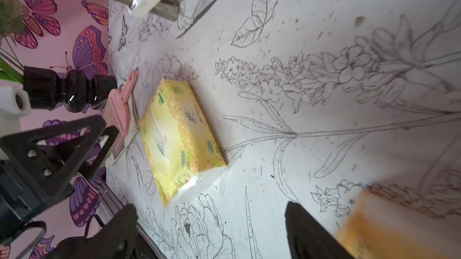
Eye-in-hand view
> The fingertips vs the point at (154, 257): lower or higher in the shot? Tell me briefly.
The fingertips are higher in the shot.
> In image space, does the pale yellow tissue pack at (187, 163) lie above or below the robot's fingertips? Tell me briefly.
In the photo, the pale yellow tissue pack at (187, 163) is above the robot's fingertips.
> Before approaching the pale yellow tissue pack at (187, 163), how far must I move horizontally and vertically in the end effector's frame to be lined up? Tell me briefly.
Move 2.7 cm to the left and 5.1 cm down.
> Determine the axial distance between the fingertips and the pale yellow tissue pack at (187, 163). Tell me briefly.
9.2 cm or so.
